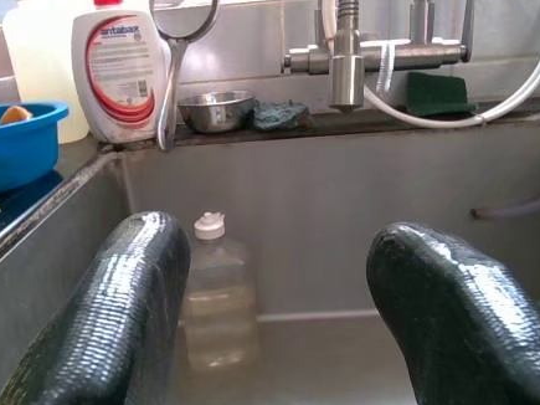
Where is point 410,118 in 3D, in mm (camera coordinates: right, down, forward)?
(136, -82, 491)

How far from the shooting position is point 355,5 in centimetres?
33.3

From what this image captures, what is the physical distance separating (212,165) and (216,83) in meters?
0.10

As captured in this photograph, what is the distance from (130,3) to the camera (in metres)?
0.50

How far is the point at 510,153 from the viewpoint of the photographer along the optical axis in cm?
52.2

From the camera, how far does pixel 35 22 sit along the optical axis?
0.49 metres

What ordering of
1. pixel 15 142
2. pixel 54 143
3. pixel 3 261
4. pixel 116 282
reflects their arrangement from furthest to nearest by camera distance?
pixel 54 143
pixel 15 142
pixel 3 261
pixel 116 282

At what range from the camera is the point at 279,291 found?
581 mm

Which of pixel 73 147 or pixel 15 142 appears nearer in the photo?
pixel 15 142

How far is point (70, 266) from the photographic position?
0.38m

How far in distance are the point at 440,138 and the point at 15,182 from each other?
401mm

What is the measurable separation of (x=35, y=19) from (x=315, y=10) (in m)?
0.28

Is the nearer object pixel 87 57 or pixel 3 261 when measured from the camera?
pixel 3 261

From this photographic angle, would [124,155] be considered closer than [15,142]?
No

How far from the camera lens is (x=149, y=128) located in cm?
51.4

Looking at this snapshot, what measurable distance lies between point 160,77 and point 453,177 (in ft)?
1.06

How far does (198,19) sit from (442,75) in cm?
27.1

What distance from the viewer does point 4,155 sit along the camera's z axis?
368 millimetres

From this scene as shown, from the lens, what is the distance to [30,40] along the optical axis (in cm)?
49.8

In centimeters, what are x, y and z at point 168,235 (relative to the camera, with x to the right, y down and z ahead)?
(-1.8, 0.6, 8.8)

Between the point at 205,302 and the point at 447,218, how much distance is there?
276mm

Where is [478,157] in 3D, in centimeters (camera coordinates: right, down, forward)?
(21.6, -4.7, 52.4)

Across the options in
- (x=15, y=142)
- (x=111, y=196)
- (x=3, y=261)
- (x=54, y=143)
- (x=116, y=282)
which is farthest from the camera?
(x=111, y=196)
